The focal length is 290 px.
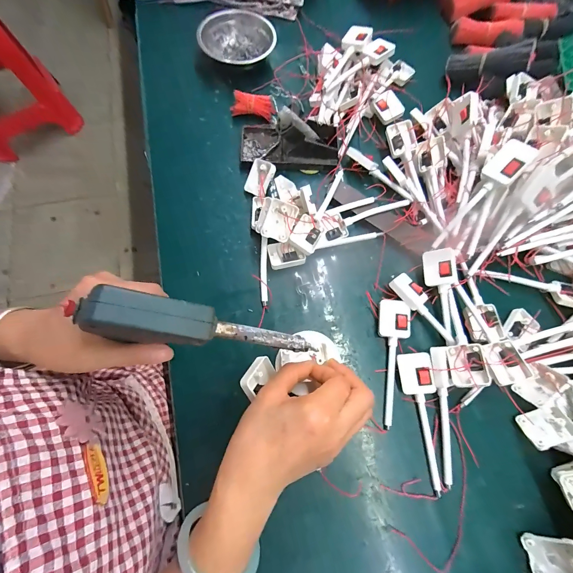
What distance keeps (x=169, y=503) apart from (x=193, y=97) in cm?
60.5

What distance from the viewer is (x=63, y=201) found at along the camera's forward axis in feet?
3.860

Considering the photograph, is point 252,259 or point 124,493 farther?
point 252,259

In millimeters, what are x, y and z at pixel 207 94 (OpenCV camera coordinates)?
(-135, -328, 492)

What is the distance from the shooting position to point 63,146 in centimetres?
121.7

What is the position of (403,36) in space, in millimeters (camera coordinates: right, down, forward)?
(208, -442, 509)

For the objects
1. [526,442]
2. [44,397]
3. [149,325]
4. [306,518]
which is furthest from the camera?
[526,442]

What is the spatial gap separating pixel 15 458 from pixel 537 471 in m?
0.499

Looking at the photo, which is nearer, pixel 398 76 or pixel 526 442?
pixel 526 442

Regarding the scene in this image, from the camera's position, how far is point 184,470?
0.323 metres

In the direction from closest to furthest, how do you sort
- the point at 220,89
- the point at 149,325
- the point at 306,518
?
the point at 149,325 → the point at 306,518 → the point at 220,89

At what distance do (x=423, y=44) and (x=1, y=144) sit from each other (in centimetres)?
155.2

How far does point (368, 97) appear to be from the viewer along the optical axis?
471mm

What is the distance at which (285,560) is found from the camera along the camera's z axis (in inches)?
11.61

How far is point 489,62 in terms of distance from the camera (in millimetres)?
478

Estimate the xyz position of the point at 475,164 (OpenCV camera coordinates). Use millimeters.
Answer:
(255, -164, 388)

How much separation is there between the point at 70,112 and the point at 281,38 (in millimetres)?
1086

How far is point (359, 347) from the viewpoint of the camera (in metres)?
0.374

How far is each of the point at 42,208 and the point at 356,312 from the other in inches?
54.55

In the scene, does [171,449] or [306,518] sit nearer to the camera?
[306,518]

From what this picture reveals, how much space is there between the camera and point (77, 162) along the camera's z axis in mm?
1205

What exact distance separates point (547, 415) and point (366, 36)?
1.956 feet

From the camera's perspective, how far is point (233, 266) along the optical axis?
402 mm
